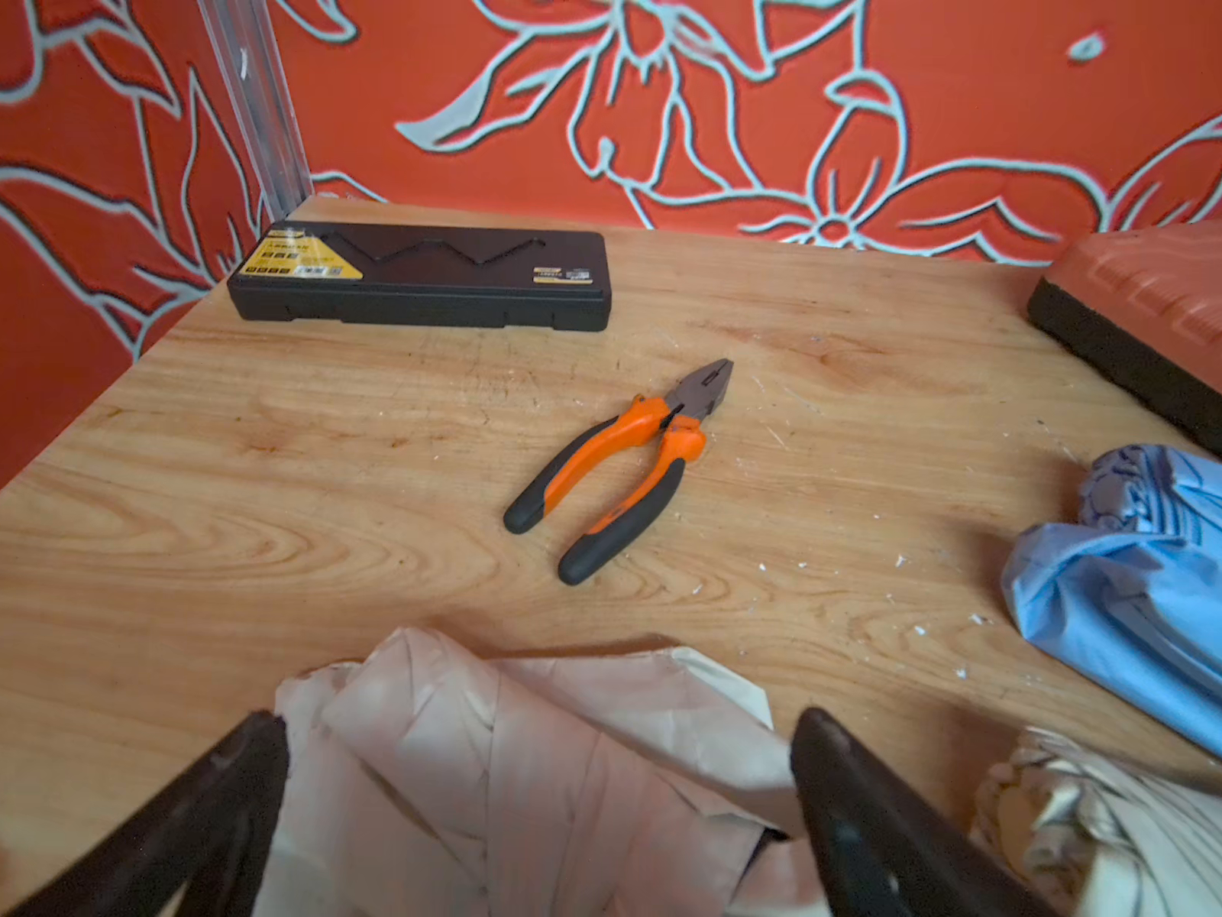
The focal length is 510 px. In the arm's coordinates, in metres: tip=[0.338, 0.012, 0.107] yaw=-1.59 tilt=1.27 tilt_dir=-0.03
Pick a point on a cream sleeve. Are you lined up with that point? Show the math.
Cream sleeve: pixel (470, 802)
Where the gripper would land if lowered straight down: (534, 802)
Gap right in the image ≈ -0.016 m
Gap up in the image ≈ 0.001 m
Image right, in the arm's axes = (cos(yaw), sin(yaw)) = (cos(-1.59), sin(-1.59)) = (-0.019, -1.000)
Image up, in the arm's axes = (-sin(yaw), cos(yaw)) = (1.000, -0.019)
Move = gap right × image right + gap up × image up = -0.016 × (-0.019, -1.000) + 0.001 × (1.000, -0.019) = (0.001, 0.016) m
Target = tip + move = (0.338, 0.012) + (0.001, 0.016) = (0.339, 0.028) m
Distance to move = √(0.001² + 0.016²) = 0.016 m
Lined up (within 0.02 m)? 0.016 < 0.02, so yes
